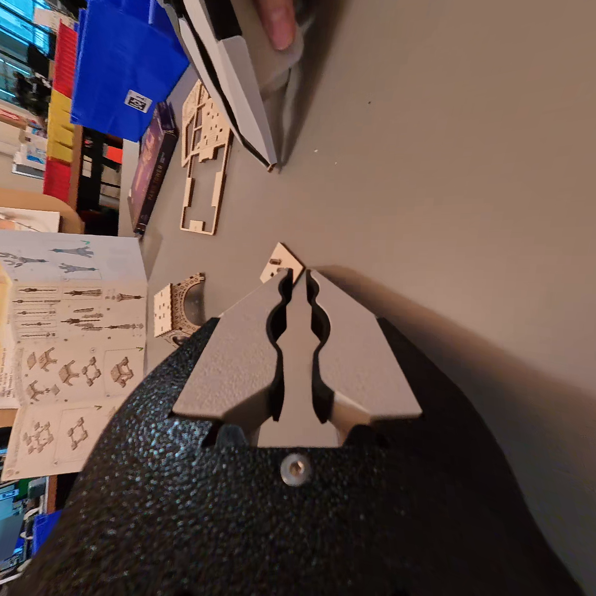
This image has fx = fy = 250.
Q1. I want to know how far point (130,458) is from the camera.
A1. approx. 0.05 meters

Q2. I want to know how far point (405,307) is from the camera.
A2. approx. 0.12 meters

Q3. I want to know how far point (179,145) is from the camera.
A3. approx. 0.34 meters

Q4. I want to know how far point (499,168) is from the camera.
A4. approx. 0.09 meters

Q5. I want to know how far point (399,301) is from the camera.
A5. approx. 0.12 meters

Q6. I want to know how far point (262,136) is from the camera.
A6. approx. 0.16 meters

